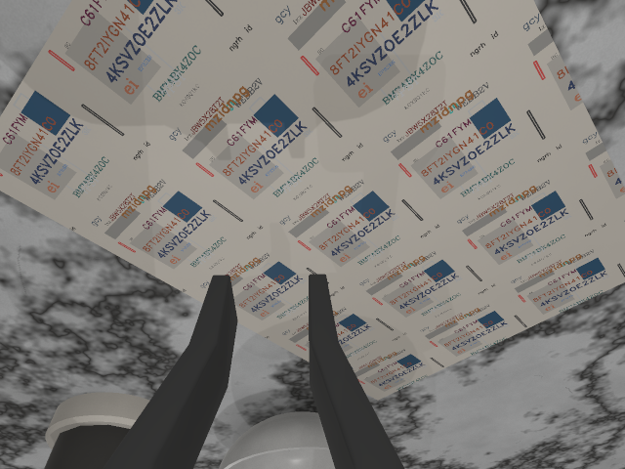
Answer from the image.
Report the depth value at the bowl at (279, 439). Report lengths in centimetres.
27.5

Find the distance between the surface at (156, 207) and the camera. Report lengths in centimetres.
18.9

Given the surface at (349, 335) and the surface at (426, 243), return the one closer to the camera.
surface at (426, 243)

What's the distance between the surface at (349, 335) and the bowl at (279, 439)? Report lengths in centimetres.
9.0

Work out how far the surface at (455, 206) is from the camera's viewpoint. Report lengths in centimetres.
19.8

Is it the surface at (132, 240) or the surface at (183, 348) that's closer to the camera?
surface at (132, 240)

